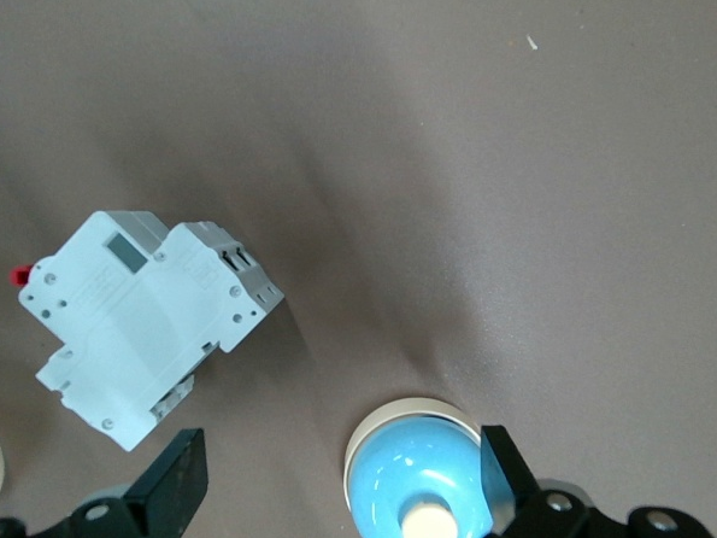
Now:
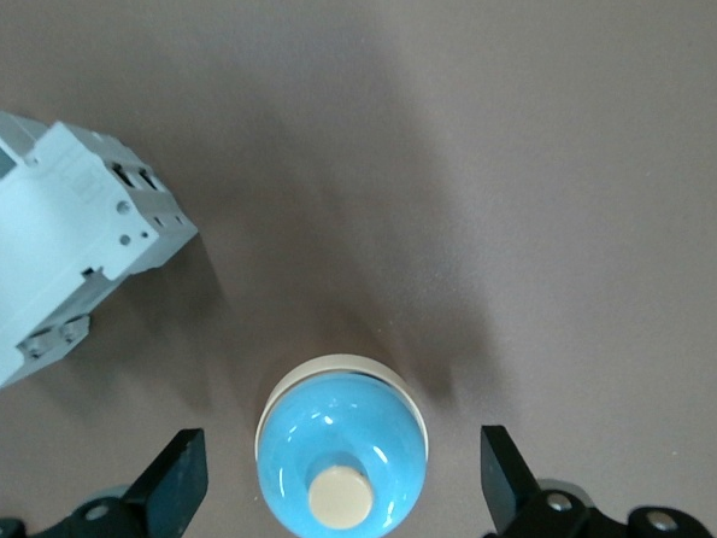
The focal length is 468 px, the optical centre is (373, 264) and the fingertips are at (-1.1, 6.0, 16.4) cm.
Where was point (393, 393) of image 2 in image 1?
[461, 431]
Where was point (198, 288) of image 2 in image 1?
[284, 343]
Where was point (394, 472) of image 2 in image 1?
[471, 503]
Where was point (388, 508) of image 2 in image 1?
[468, 537]
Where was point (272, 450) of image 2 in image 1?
[364, 492]
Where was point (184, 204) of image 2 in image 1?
[268, 270]
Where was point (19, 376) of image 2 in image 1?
[148, 433]
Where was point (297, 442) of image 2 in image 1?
[385, 483]
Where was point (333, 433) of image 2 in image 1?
[415, 473]
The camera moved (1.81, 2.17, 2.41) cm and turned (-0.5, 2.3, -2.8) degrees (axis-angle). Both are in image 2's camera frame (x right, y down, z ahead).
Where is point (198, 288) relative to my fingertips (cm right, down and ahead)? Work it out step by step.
In image 1: (284, 343)
Lens distortion: small
Without the rotation = (284, 343) rotated by (0.5, -2.3, 2.8) degrees = (261, 335)
Parallax in x = 261 - 198 = 63 px
Pixels from centre = 261 - 373 = -112 px
Depth = (focal length × move right - pixels from centre × move ahead) / parallax = (468 × 1.81 - (-112) × 2.41) / 63 = (847.08 - (-269.92)) / 63 = 1117 / 63 = 17.7 cm
Right of the camera = (x - centre x) × depth / focal length = (198 - 373) × 17.7 / 468 = -6.6 cm
Down from the camera = (y - centre y) × depth / focal length = (288 - 264) × 17.7 / 468 = 0.9 cm
Offset = (right, down, depth) - fingertips = (-6.6, 0.9, 17.7) - (-1.1, 6.0, 16.4) = (-5.5, -5.1, 1.3) cm
If I closed now, would that point be between the fingertips? no
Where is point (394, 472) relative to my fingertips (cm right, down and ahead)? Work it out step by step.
In image 1: (471, 503)
Lens distortion: small
Without the rotation = (471, 503) rotated by (0.5, -2.3, 2.8) degrees = (440, 500)
Parallax in x = 440 - 394 = 46 px
Pixels from centre = 440 - 373 = 67 px
Depth = (focal length × move right - pixels from centre × move ahead) / parallax = (468 × 1.81 - 67 × 2.41) / 46 = (847.08 - 161.47) / 46 = 685.61 / 46 = 14.9 cm
Right of the camera = (x - centre x) × depth / focal length = (394 - 373) × 14.9 / 468 = 0.7 cm
Down from the camera = (y - centre y) × depth / focal length = (472 - 264) × 14.9 / 468 = 6.6 cm
Offset = (right, down, depth) - fingertips = (0.7, 6.6, 14.9) - (-1.1, 6.0, 16.4) = (1.8, 0.6, -1.5) cm
If I closed now, would that point be between the fingertips? yes
